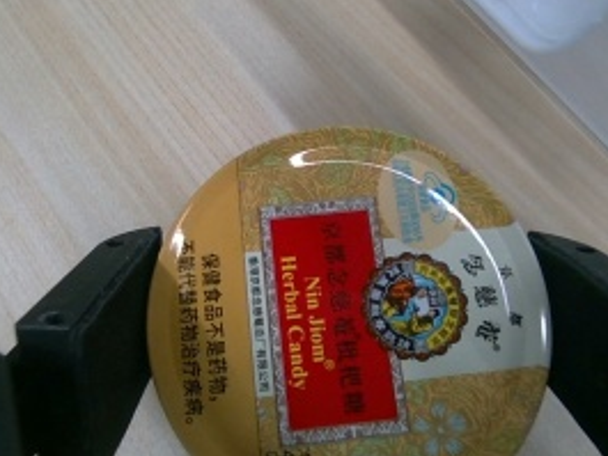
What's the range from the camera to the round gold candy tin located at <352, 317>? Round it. 8 centimeters
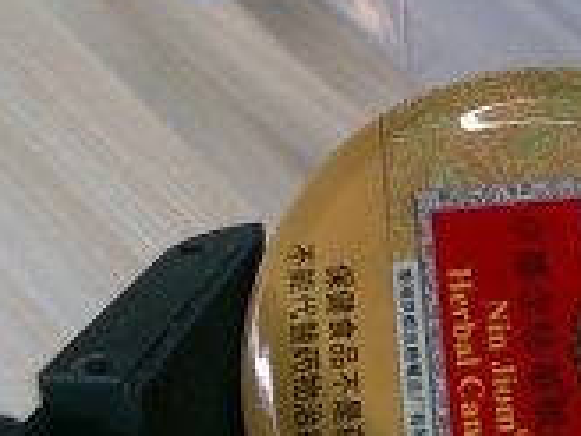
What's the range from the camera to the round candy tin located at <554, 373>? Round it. 7 centimeters
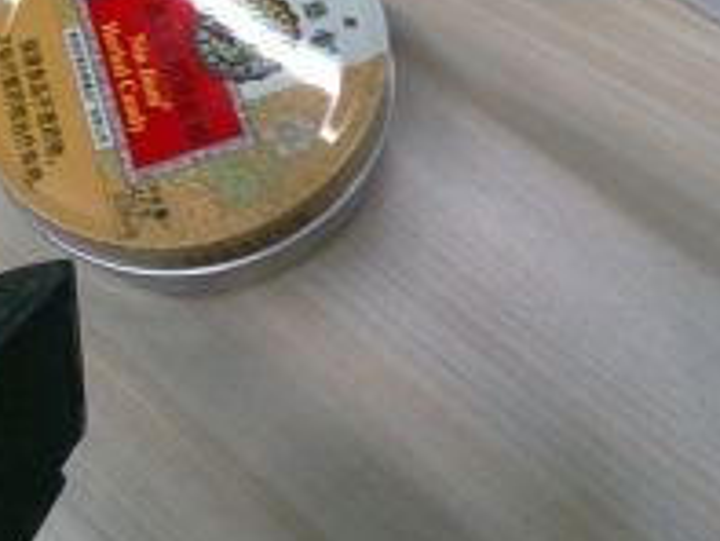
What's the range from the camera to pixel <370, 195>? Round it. 15 centimeters
